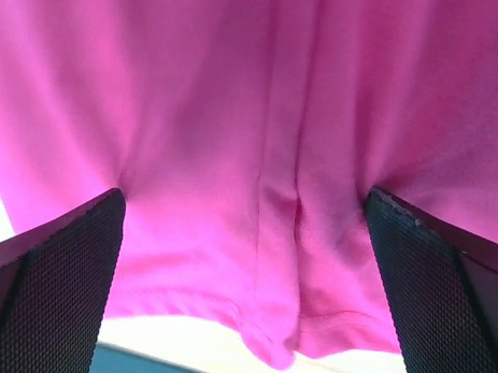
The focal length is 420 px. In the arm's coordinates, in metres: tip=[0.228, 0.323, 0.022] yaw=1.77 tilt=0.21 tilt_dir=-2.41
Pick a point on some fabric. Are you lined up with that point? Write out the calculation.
Fabric: at (247, 56)
Where the gripper would land: (246, 198)
Error right in the picture ≈ 0.001 m
Error up in the picture ≈ 0.054 m
Picture right, in the arm's axes = (cos(yaw), sin(yaw)) = (cos(1.77), sin(1.77)) = (-0.198, 0.980)
Picture up, in the arm's axes = (-sin(yaw), cos(yaw)) = (-0.980, -0.198)
Move = error right * picture right + error up * picture up = 0.001 * (-0.198, 0.980) + 0.054 * (-0.980, -0.198) = (-0.053, -0.010) m
Target = tip + move = (0.228, 0.323) + (-0.053, -0.010) = (0.175, 0.313) m
Distance to move = sqrt((-0.053)^2 + (-0.010)^2) = 0.054 m
Lined up (within 0.02 m)? 0.054 >= 0.02, so no
